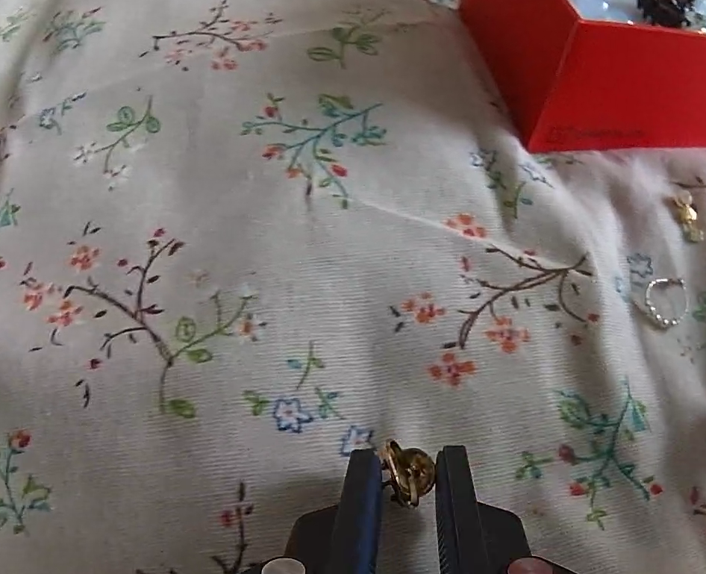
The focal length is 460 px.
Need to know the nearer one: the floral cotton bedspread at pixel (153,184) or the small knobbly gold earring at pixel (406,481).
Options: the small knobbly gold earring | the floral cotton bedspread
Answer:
the small knobbly gold earring
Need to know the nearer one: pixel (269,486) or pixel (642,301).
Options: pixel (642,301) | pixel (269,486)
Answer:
pixel (269,486)
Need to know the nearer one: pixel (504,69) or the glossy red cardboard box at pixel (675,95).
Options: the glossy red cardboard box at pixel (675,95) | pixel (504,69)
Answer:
the glossy red cardboard box at pixel (675,95)
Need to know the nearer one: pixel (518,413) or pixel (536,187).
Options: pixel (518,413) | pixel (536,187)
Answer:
pixel (518,413)
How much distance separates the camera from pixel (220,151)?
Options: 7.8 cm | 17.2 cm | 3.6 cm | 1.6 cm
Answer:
17.2 cm
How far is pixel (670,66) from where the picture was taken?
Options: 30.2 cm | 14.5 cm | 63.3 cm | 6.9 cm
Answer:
14.5 cm
